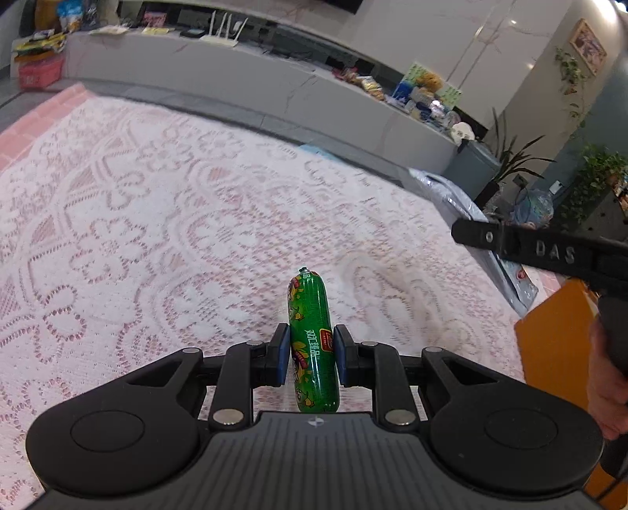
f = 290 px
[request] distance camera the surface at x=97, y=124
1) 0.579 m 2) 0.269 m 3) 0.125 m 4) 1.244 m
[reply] 2)
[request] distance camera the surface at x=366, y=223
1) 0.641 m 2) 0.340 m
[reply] 2)
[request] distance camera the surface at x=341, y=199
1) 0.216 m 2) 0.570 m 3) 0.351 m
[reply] 3)
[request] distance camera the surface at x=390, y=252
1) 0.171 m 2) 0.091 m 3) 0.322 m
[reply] 3)
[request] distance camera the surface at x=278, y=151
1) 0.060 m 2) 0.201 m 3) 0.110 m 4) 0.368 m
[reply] 4)
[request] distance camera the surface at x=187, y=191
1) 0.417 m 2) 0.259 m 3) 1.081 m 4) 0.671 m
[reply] 2)
